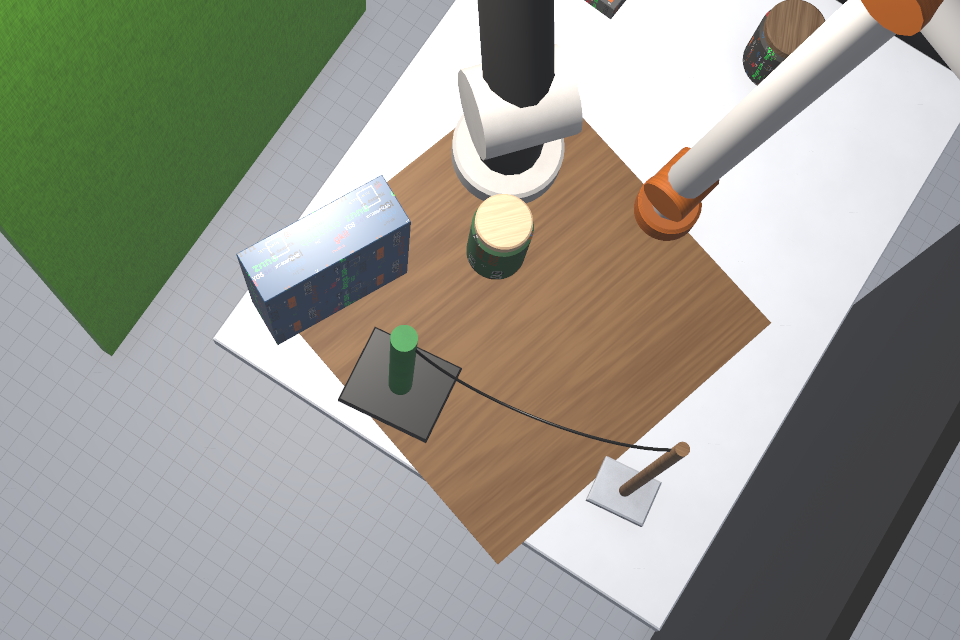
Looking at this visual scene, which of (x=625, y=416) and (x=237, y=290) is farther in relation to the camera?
(x=237, y=290)

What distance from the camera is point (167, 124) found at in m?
2.046

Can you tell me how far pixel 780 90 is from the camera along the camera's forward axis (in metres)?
1.217

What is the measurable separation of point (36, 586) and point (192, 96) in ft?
2.841

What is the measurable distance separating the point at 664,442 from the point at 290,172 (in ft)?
3.822

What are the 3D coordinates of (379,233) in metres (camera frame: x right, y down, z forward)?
(-0.100, -0.086, 1.432)

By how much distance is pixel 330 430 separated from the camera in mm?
2452

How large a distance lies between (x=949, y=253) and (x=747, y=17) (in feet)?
1.659

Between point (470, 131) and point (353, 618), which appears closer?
point (470, 131)

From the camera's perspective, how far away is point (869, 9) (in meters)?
1.019

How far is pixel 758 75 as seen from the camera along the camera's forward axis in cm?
168.2

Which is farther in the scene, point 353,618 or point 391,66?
point 391,66

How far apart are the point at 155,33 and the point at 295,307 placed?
52.5 centimetres

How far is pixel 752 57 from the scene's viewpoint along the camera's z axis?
1.671 m

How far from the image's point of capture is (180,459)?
2.423 meters

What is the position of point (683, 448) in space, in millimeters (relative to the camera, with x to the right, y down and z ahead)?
(179, 113, 1272)

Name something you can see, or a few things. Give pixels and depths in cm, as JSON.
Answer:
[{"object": "jar", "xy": [499, 236], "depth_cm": 151.7}]

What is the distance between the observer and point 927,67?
1.731 m
